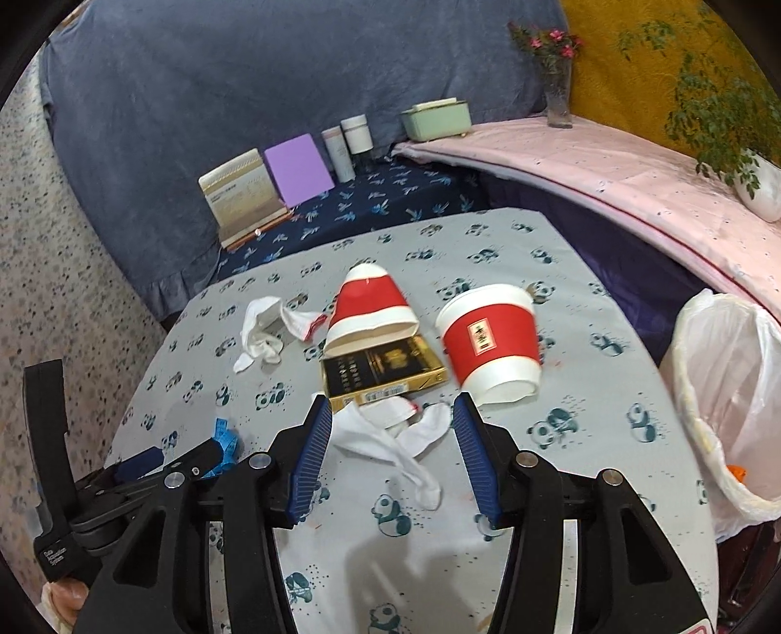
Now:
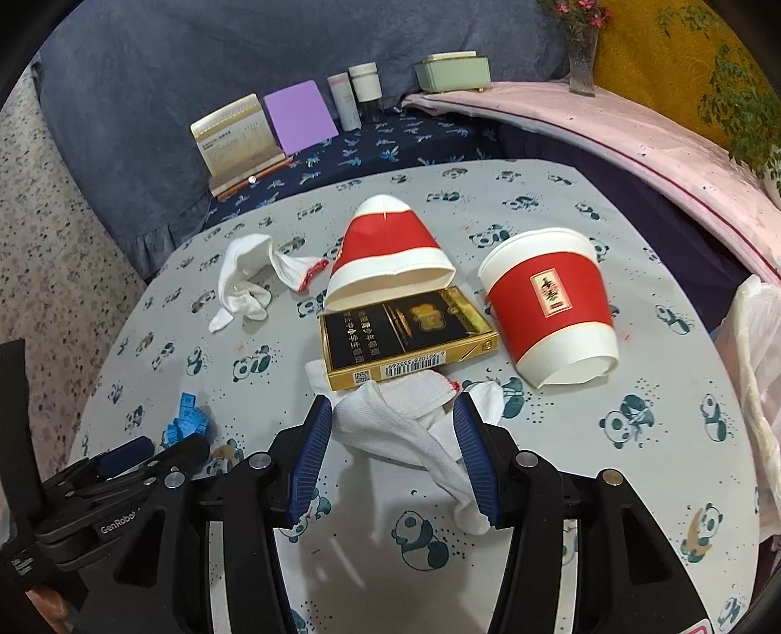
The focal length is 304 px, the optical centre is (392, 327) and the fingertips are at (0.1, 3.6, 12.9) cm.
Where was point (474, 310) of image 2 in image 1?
[431, 352]
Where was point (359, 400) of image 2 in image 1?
[346, 414]
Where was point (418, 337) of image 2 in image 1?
[388, 373]
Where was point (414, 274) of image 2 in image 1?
[388, 327]
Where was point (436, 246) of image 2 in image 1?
[405, 304]
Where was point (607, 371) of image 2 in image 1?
[534, 392]
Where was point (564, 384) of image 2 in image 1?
[499, 402]
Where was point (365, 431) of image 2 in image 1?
[352, 435]
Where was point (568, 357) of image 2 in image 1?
[488, 384]
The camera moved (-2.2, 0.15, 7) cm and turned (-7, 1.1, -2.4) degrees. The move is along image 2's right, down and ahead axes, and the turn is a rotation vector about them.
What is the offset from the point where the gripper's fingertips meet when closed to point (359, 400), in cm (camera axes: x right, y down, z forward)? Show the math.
Same point in image 1: (346, 414)
Lens distortion: too large to triangulate
Depth by eye ≈ 11.9 cm
Right of the camera = (x - centre x) × depth / focal length = (359 - 392) × 11.9 / 304 = -1.3 cm
Down from the camera = (y - centre y) × depth / focal length = (400 - 327) × 11.9 / 304 = 2.9 cm
From the fingertips = (right, down, depth) - fingertips = (-1.3, 2.9, 11.9) - (0.1, 3.6, 12.9) = (-1.4, -0.7, -1.0) cm
If I closed now, would that point be between the fingertips? yes
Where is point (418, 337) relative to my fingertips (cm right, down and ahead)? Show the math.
Same point in image 1: (388, 373)
Lens distortion: small
Corrected for the turn = (388, 373) rotated by (7, -1.1, 2.4) degrees = (381, 335)
Disparity in x = 381 - 418 = -37 px
Pixels from centre = 381 - 392 = -11 px
Depth = (focal length × move right - pixels from centre × move ahead) / disparity = (304 × (-2.2) - (-11) × 7) / (-37) = (-668.8 - (-77)) / (-37) = -591.8 / (-37) = 16.0 cm
Right of the camera = (x - centre x) × depth / focal length = (418 - 392) × 16.0 / 304 = 1.4 cm
Down from the camera = (y - centre y) × depth / focal length = (337 - 327) × 16.0 / 304 = 0.5 cm
From the fingertips = (right, down, depth) - fingertips = (1.4, 0.5, 16.0) - (0.1, 3.6, 12.9) = (1.3, -3.1, 3.1) cm
If I closed now, would that point be between the fingertips? no
